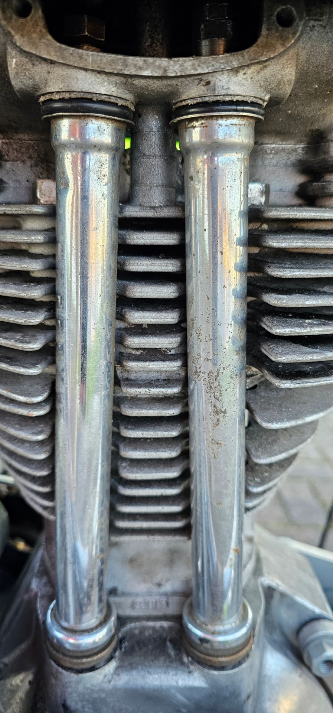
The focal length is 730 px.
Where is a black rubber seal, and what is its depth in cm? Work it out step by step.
Pixel: (85, 108)
Edge pixels: (41, 106), (132, 112)
Size in the image = √((132 − 41)² + (112 − 106)²) = 91 px
Real size ≈ 3.0 cm
Distance from the camera = focal length × real size / size in the image = 730 × 3.0 / 91 = 24.1 cm
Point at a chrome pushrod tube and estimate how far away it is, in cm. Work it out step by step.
Pixel: (85, 384)
Edge pixels: (81, 667), (89, 119)
Size in the image = √((89 − 81)² + (667 − 119)²) = 548 px
Real size ≈ 20.0 cm
Distance from the camera = focal length × real size / size in the image = 730 × 20.0 / 548 = 26.6 cm
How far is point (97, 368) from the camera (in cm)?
26.6
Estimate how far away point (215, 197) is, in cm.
24.9
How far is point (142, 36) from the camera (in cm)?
27.3
